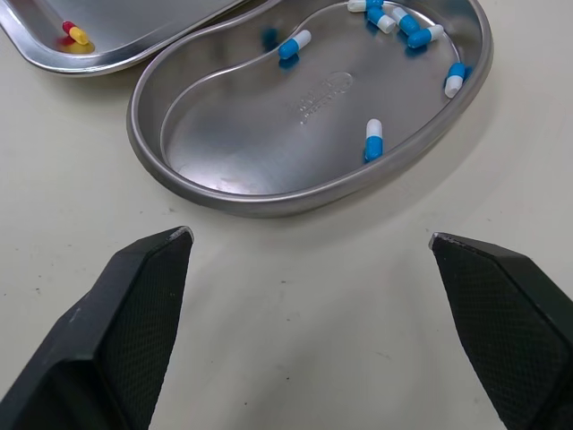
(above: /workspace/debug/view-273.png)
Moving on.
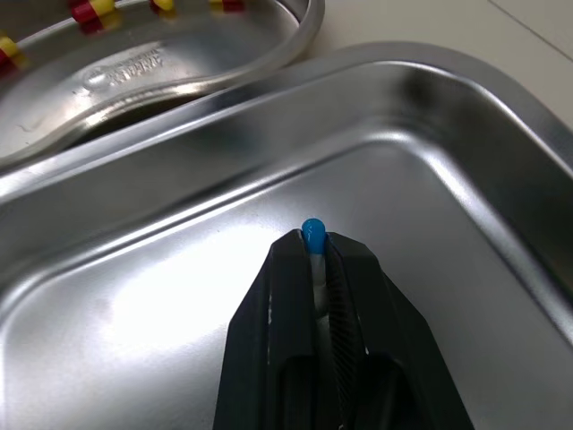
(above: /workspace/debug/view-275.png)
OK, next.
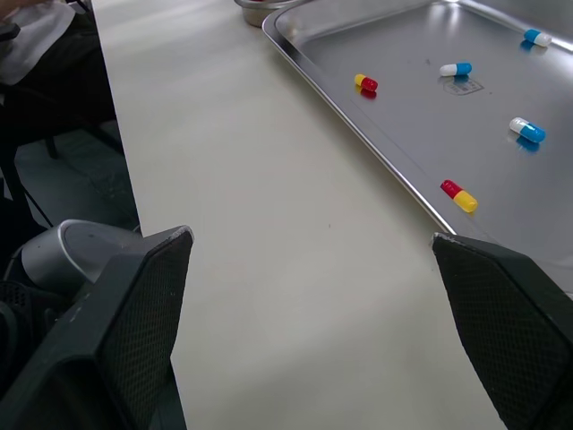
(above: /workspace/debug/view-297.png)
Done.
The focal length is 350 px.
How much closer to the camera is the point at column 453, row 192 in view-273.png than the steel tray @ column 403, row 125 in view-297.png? 6.6 cm
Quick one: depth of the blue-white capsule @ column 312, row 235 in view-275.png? About 9.6 cm
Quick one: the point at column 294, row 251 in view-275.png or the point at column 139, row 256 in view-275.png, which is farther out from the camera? The point at column 139, row 256 in view-275.png
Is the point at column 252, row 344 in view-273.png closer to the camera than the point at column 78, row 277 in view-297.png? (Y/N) Y
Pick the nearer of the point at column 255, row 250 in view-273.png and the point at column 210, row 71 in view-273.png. The point at column 255, row 250 in view-273.png
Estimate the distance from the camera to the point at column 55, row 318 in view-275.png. About 10.5 cm
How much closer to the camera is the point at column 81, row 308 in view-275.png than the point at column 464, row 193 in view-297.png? 5.7 cm
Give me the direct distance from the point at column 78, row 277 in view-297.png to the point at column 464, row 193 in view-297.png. About 33.2 cm
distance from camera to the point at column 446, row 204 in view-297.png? About 14.2 cm
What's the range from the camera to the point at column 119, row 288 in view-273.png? About 6.3 cm
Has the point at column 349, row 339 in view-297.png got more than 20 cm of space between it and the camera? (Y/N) N
